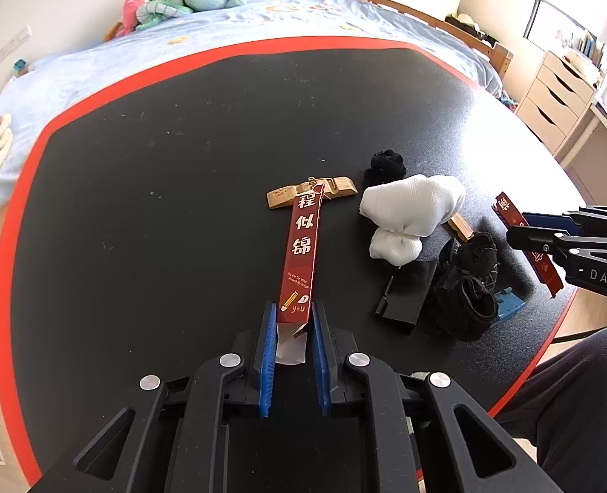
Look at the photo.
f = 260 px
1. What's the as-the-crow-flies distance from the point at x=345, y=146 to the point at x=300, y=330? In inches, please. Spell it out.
Six inches.
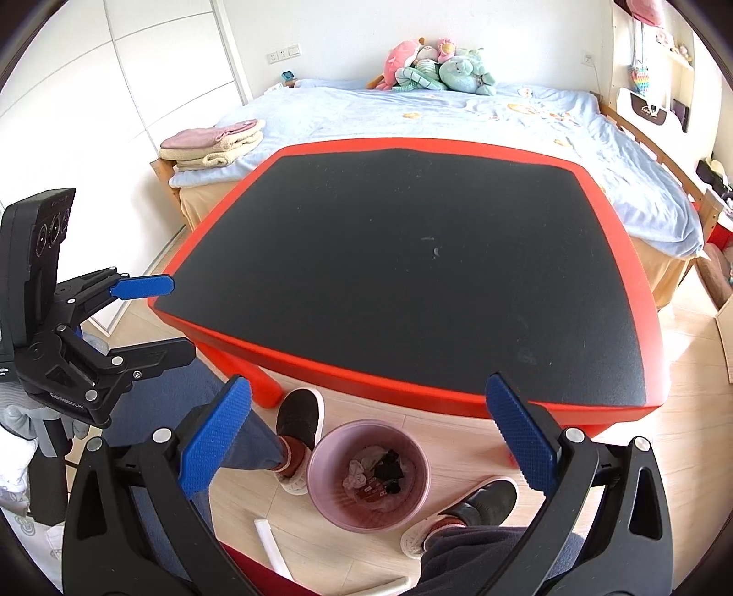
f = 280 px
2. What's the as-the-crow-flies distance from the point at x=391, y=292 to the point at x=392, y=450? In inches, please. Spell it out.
Eighteen inches.
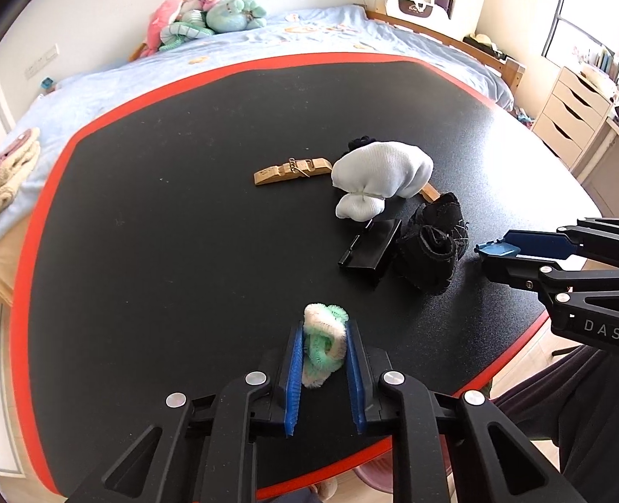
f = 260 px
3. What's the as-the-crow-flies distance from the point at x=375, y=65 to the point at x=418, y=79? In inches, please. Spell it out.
Three inches.
